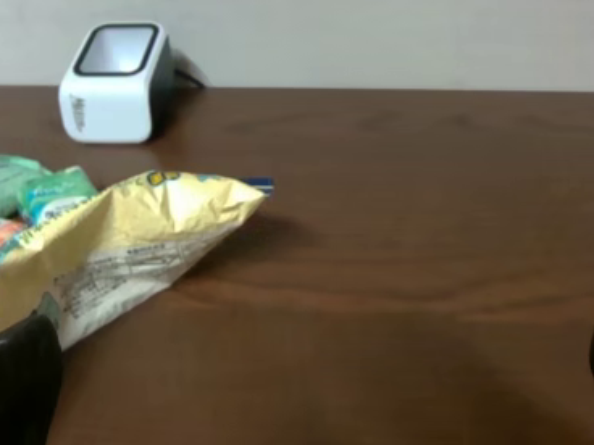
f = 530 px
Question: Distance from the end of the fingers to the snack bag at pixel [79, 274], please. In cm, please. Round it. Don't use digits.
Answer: twenty-three centimetres

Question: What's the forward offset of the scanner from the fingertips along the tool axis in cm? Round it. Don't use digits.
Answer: forty centimetres

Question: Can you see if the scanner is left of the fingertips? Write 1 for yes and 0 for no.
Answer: 1

